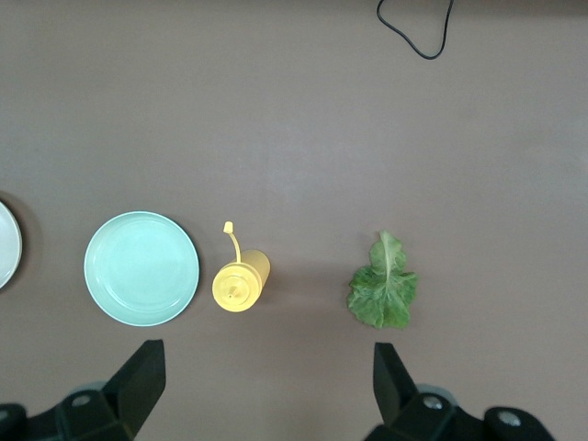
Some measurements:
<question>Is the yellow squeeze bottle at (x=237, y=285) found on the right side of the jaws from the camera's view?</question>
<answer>no</answer>
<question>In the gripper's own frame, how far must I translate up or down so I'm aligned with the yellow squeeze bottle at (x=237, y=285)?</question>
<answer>0.055 m down</answer>
